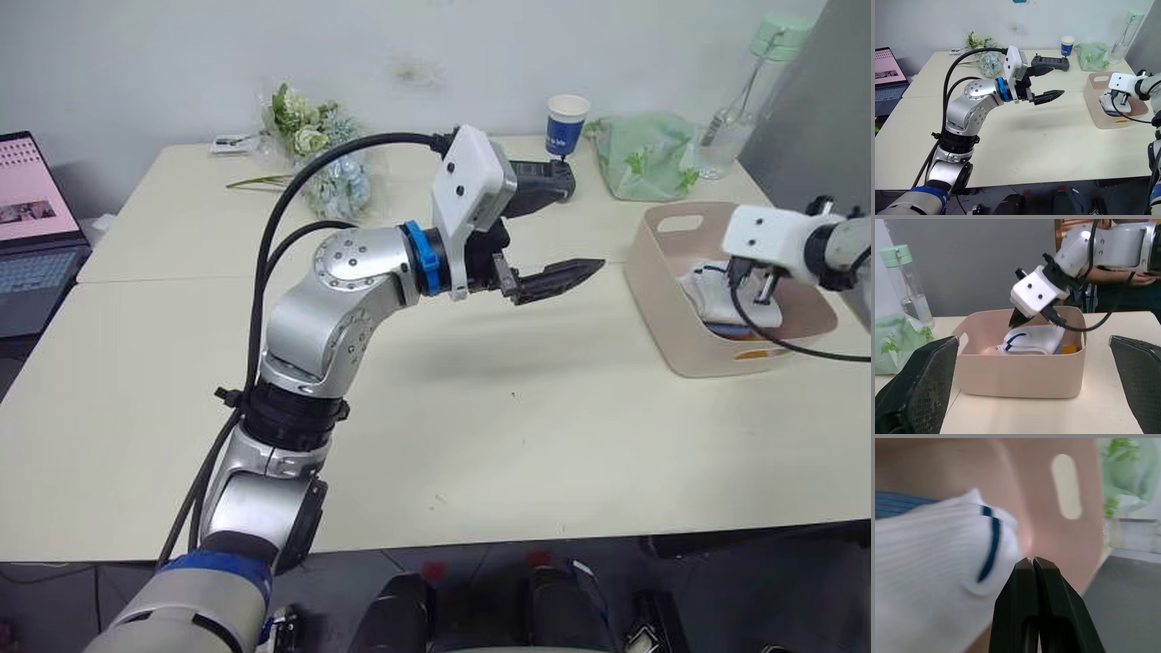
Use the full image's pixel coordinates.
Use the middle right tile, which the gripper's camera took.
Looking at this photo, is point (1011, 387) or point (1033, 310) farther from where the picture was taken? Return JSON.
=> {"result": "point (1011, 387)"}
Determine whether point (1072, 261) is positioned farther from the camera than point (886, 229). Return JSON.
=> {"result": false}
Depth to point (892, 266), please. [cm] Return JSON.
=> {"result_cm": 54.6}
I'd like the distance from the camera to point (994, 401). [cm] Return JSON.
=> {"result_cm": 37.9}
